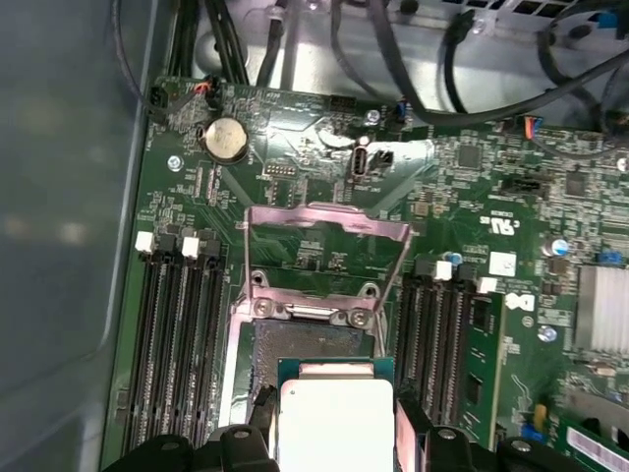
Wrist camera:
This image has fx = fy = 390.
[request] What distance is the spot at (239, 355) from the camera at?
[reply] 187 mm
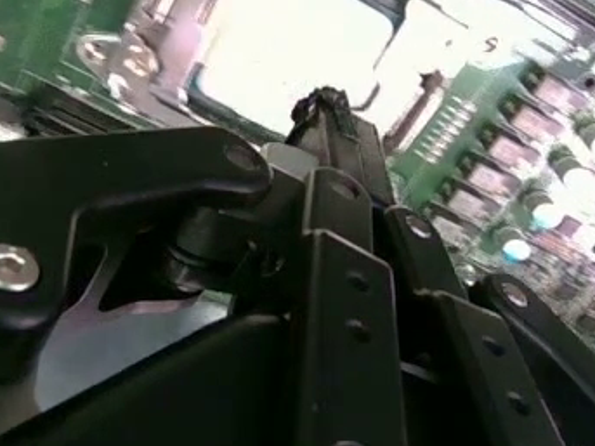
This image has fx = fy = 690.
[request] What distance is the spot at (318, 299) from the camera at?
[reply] 88 mm
